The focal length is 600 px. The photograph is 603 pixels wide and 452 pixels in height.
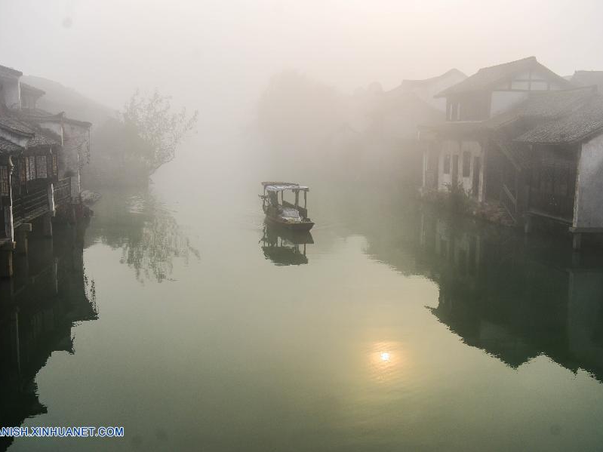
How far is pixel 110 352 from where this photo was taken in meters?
12.8

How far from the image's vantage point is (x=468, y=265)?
69.9 ft

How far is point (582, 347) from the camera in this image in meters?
13.5

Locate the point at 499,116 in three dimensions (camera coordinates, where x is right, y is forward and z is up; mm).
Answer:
(10710, 32638, 5927)

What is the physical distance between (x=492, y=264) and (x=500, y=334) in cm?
729

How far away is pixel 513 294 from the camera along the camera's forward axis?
17591 mm

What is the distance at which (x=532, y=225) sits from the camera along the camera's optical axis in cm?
2655

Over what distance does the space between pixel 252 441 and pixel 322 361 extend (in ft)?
11.4

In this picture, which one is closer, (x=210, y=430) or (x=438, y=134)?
(x=210, y=430)

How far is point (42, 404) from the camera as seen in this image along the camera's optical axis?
34.1 ft

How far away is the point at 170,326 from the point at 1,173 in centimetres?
728

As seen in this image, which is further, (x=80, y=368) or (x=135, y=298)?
(x=135, y=298)

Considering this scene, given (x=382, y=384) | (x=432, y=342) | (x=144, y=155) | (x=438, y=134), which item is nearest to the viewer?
(x=382, y=384)

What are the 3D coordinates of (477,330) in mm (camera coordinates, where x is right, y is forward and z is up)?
(4274, 14651, -2531)

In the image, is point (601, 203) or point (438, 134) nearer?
point (601, 203)

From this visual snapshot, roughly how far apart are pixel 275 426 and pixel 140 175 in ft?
144

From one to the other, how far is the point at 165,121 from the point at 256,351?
146 feet

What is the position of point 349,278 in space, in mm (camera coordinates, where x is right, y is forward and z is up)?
(1538, 19532, -1683)

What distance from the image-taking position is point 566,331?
14612mm

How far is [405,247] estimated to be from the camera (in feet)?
80.9

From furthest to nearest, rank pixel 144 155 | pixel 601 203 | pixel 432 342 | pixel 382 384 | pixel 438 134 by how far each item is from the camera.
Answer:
pixel 144 155
pixel 438 134
pixel 601 203
pixel 432 342
pixel 382 384

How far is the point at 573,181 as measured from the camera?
74.6 feet

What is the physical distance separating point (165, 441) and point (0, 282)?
426 inches
